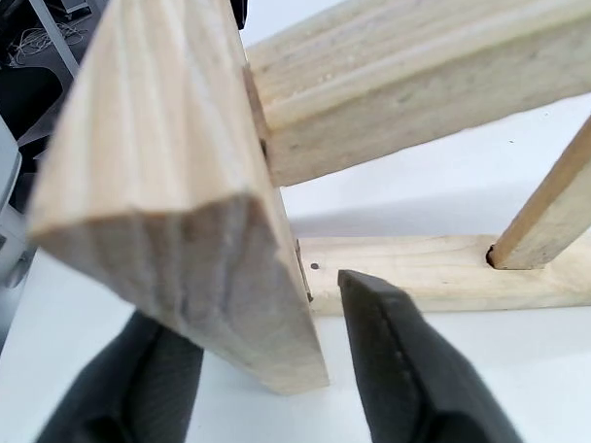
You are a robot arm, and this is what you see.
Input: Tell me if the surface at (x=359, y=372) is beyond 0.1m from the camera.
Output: Nope
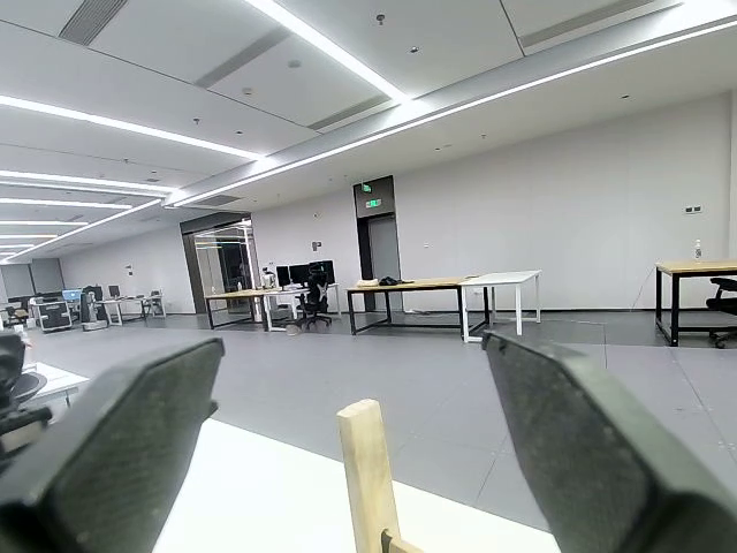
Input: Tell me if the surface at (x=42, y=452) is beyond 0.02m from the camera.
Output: Yep
